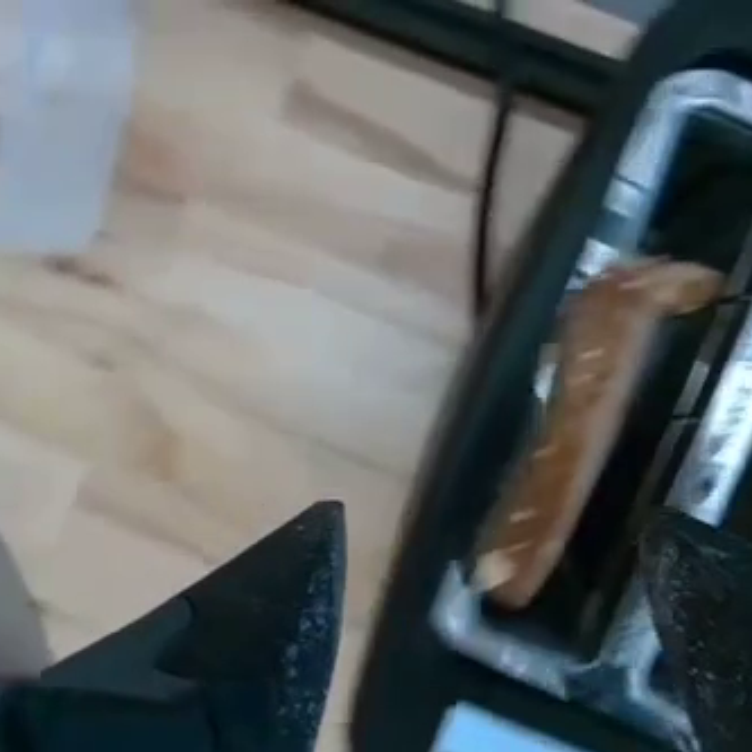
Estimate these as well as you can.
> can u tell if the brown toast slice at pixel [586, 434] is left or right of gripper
right
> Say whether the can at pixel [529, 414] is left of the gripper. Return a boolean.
can not visible
